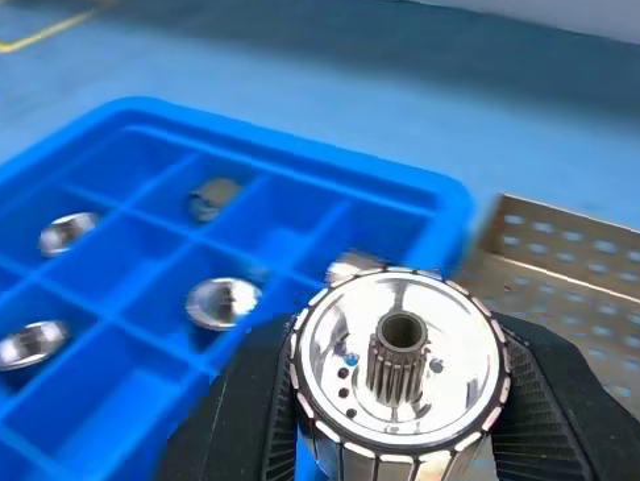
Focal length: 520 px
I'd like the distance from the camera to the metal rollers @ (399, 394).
The camera is 7.8 cm from the metal rollers @ (399, 394).
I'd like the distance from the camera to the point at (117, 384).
The camera is 23.8 cm from the point at (117, 384).
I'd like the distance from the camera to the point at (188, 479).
The camera is 5.8 cm from the point at (188, 479).
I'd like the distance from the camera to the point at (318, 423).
The camera is 7.4 cm from the point at (318, 423).
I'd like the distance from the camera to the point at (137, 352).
The camera is 23.6 cm from the point at (137, 352).
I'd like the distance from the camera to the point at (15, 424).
The camera is 19.7 cm from the point at (15, 424).
